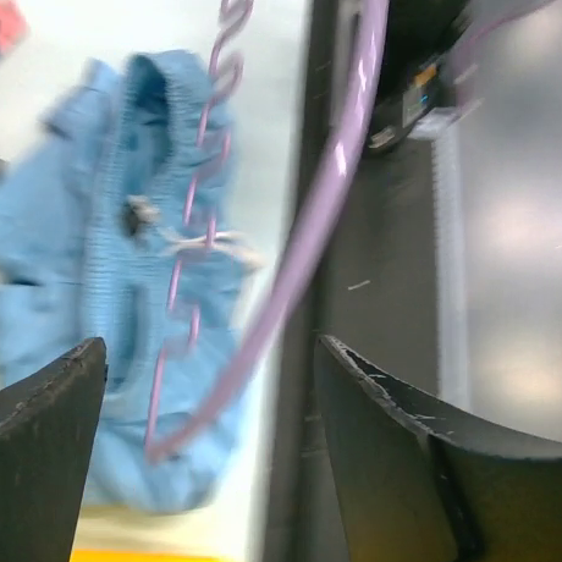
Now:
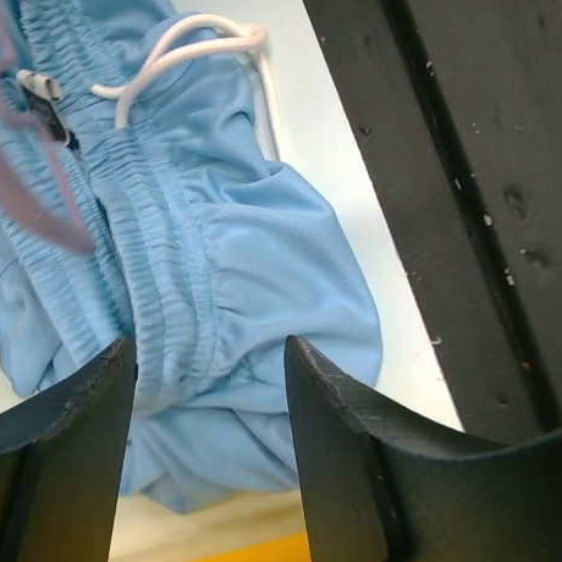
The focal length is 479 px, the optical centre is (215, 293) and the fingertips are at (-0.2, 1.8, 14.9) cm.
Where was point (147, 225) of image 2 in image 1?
[155, 315]
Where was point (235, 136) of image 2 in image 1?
[220, 301]
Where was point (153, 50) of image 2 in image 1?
[209, 235]
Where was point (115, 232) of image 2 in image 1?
[142, 306]
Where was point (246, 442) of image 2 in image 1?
[133, 470]
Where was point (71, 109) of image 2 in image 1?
[147, 231]
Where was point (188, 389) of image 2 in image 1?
[123, 415]
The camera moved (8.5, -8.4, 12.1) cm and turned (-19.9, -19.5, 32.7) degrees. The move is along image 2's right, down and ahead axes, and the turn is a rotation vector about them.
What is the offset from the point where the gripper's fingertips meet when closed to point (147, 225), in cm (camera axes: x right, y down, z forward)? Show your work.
Match in image 1: (155, 315)
Lens distortion: small
Corrected for the turn = (155, 315) rotated by (19.9, 19.5, -32.7) degrees = (287, 134)
Parallax in x = 287 − 147 = 140 px
Pixels from centre = 287 − 215 = 72 px
Depth = (focal length × move right − pixels from centre × move ahead) / parallax = (479 × 8.5 − 72 × 12.1) / 140 = (4071.5 − 871.2) / 140 = 3200.3 / 140 = 22.9 cm
Right of the camera = (x − centre x) × depth / focal length = (147 − 215) × 22.9 / 479 = -3.3 cm
Down from the camera = (y − centre y) × depth / focal length = (225 − 293) × 22.9 / 479 = -3.3 cm
Offset = (right, down, depth) − fingertips = (-3.3, -3.3, 22.9) − (-0.2, 1.8, 14.9) = (-3.1, -5.1, 8.0) cm
Between the fingers? no
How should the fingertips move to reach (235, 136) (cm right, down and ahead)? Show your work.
Match in image 1: (220, 301)
Lens distortion: small
Corrected for the turn = (220, 301) rotated by (19.9, 19.5, -32.7) degrees = (341, 77)
Parallax in x = 341 − 235 = 106 px
Pixels from centre = 341 − 215 = 126 px
Depth = (focal length × move right − pixels from centre × move ahead) / parallax = (479 × 8.5 − 126 × 12.1) / 106 = (4071.5 − 1524.6) / 106 = 2546.9 / 106 = 24.0 cm
Right of the camera = (x − centre x) × depth / focal length = (235 − 215) × 24.0 / 479 = 1.0 cm
Down from the camera = (y − centre y) × depth / focal length = (136 − 293) × 24.0 / 479 = -7.9 cm
Offset = (right, down, depth) − fingertips = (1.0, -7.9, 24.0) − (-0.2, 1.8, 14.9) = (1.2, -9.7, 9.1) cm
Between the fingers? no
